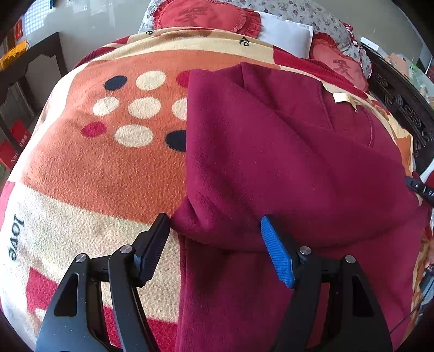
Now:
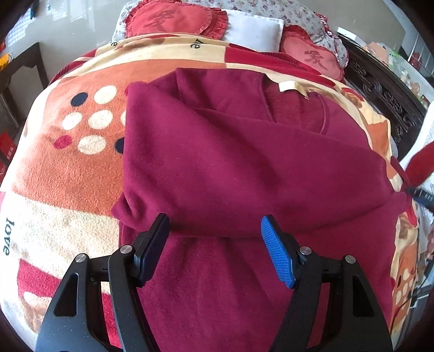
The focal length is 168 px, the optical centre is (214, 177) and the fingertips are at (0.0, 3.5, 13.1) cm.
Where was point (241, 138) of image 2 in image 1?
[312, 145]
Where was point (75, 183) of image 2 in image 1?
[111, 182]
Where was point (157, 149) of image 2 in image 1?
[231, 149]
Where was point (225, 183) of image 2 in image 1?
[301, 191]
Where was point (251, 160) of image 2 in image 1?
[321, 169]
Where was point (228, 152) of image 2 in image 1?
[305, 158]
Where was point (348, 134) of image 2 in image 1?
[388, 149]
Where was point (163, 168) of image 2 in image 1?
[239, 172]
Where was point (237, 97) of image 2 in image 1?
[301, 103]
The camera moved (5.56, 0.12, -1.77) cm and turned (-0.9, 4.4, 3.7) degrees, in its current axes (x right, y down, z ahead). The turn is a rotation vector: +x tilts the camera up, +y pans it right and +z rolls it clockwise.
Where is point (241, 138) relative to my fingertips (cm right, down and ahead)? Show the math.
Same point in image 1: (312, 145)
Lens distortion: too large to triangulate
Depth by eye ≈ 16.6 cm
Right of the camera = (x − centre x) × depth / focal length = (241 − 214) × 16.6 / 168 = 2.7 cm
Down from the camera = (y − centre y) × depth / focal length = (138 − 177) × 16.6 / 168 = -3.9 cm
From the fingertips = (right, down, depth) − fingertips = (2.7, -3.9, 16.6) − (0.0, 3.5, 13.1) = (2.7, -7.4, 3.5) cm
If I closed now, would that point be between the fingertips? no
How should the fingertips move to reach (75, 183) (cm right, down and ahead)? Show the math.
Same point in image 1: (111, 182)
Lens distortion: too large to triangulate
Depth by eye ≈ 13.9 cm
Right of the camera ≈ -15.6 cm
Down from the camera ≈ 0.7 cm
From the fingertips = (right, down, depth) − fingertips = (-15.6, 0.7, 13.9) − (0.0, 3.5, 13.1) = (-15.6, -2.8, 0.8) cm
If I closed now, would that point be between the fingertips? no
